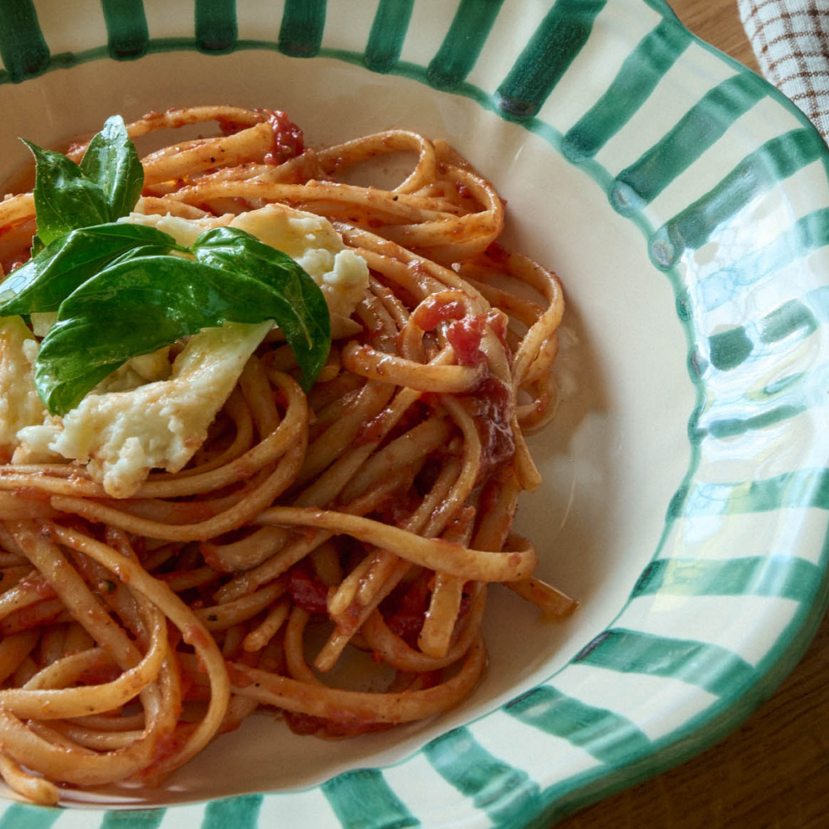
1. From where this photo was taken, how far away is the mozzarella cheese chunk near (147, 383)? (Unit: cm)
Depth: 44.6 cm.
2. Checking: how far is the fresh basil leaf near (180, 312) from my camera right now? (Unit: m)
I'd say 0.432 m.
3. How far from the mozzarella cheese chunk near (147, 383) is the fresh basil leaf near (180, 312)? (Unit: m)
About 0.021 m.
